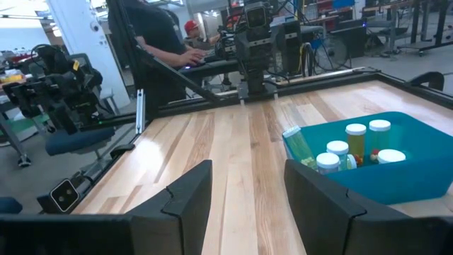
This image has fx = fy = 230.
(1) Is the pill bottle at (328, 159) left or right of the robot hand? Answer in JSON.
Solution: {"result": "right"}
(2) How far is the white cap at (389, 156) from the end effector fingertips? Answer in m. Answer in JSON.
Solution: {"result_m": 0.234}
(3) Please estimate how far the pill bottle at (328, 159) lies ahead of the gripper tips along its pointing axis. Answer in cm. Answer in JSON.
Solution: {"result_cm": 15.2}
